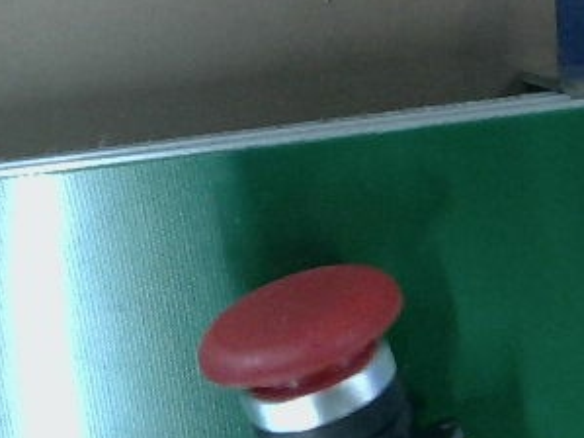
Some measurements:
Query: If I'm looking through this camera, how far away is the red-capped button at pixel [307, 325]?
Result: approximately 16.2 centimeters
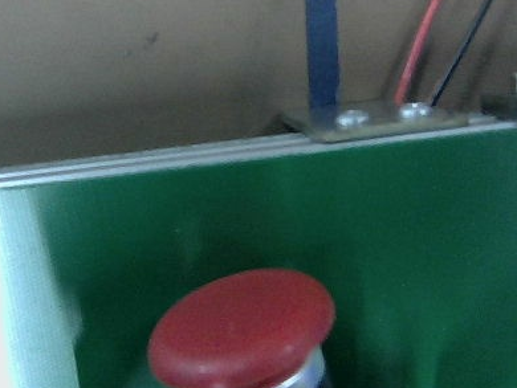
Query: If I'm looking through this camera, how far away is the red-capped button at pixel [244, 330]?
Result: approximately 12.5 centimeters
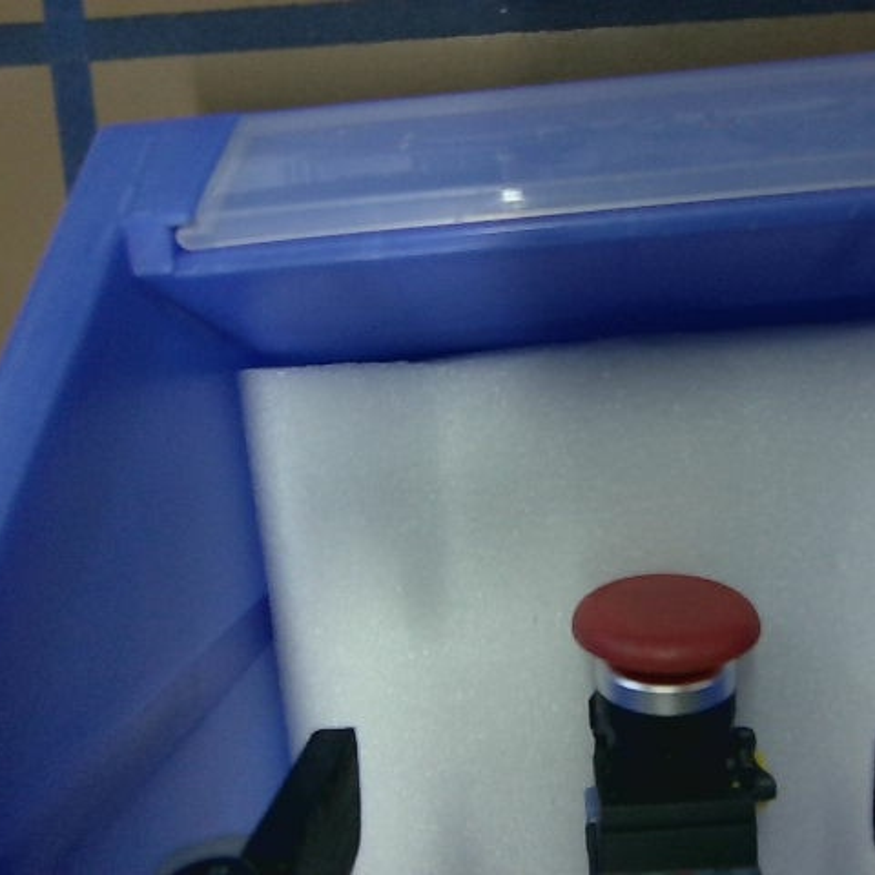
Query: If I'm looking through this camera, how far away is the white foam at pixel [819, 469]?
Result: approximately 19.0 centimeters
